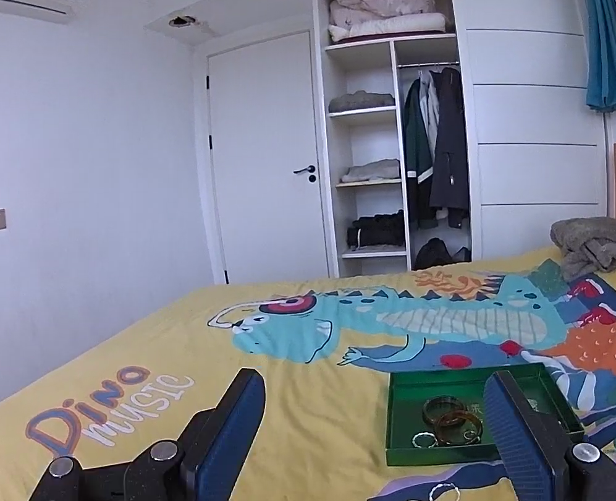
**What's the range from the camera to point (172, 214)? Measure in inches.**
Point (172, 214) lies at roughly 98.9 in from the camera.

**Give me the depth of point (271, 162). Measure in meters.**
Point (271, 162) sits 2.604 m from the camera.

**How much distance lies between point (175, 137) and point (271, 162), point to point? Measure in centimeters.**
In the real scene, point (175, 137) and point (271, 162) are separated by 73.1 cm, point to point.

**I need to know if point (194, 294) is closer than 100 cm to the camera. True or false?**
false

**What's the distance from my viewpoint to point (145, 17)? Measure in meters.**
Point (145, 17) is at a depth of 2.061 m.

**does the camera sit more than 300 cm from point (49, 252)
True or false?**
false

